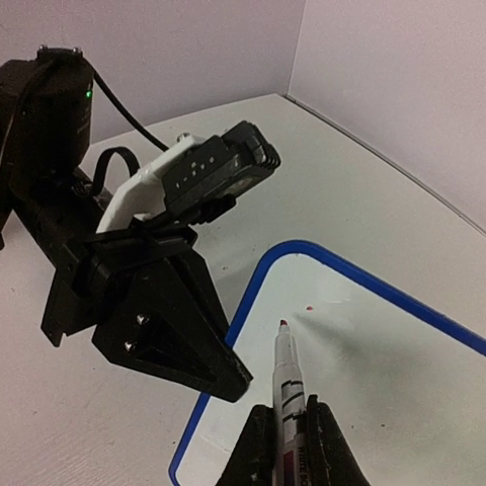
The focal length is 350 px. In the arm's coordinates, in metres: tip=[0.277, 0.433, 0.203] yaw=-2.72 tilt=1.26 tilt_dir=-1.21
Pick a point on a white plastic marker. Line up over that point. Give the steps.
White plastic marker: pixel (290, 405)
Where the gripper would land: (296, 418)
Gap right in the picture ≈ -0.003 m
Gap up in the picture ≈ 0.003 m
Picture right, in the arm's axes = (cos(yaw), sin(yaw)) = (cos(-2.72), sin(-2.72)) = (-0.912, -0.409)
Picture up, in the arm's axes = (-sin(yaw), cos(yaw)) = (0.409, -0.912)
Move = gap right * picture right + gap up * picture up = -0.003 * (-0.912, -0.409) + 0.003 * (0.409, -0.912) = (0.004, -0.002) m
New position = tip + move = (0.277, 0.433) + (0.004, -0.002) = (0.281, 0.431) m
Length of the move = sqrt(0.004^2 + (-0.002)^2) = 0.004 m
Lined up before the move (within 0.02 m)? 0.004 < 0.02, so yes
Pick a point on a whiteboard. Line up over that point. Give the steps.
Whiteboard: pixel (433, 407)
Where the gripper would land: (296, 418)
Gap right in the picture ≈ 0.069 m
Gap up in the picture ≈ 0.014 m
Picture right, in the arm's axes = (cos(yaw), sin(yaw)) = (cos(-2.72), sin(-2.72)) = (-0.912, -0.409)
Picture up, in the arm's axes = (-sin(yaw), cos(yaw)) = (0.409, -0.912)
Move = gap right * picture right + gap up * picture up = 0.069 * (-0.912, -0.409) + 0.014 * (0.409, -0.912) = (-0.057, -0.041) m
New position = tip + move = (0.277, 0.433) + (-0.057, -0.041) = (0.220, 0.392) m
Length of the move = sqrt((-0.057)^2 + (-0.041)^2) = 0.070 m
Lined up before the move (within 0.02 m)? 0.070 >= 0.02, so no
